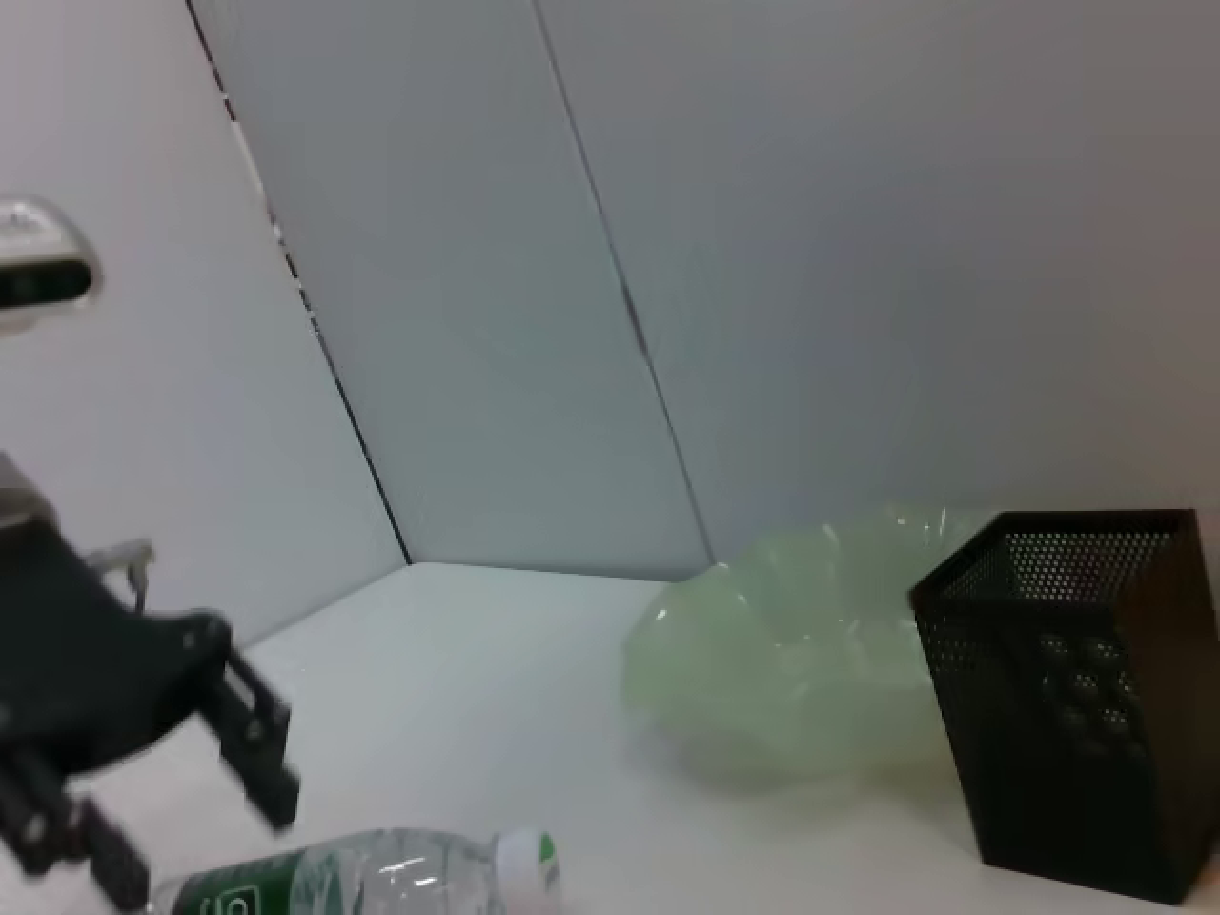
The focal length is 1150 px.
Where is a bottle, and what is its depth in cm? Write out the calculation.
Pixel: (387, 872)
Endpoints: (206, 872), (557, 872)
Size in pixels = 557 - 206 = 351 px
Actual size ~ 14.6 cm
Distance from the camera = focal length * actual size / size in pixels = 1150 * 14.6 / 351 = 47.8 cm
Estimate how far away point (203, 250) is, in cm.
96.8
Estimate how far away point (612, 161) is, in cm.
69.2
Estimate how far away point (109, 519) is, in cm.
91.9
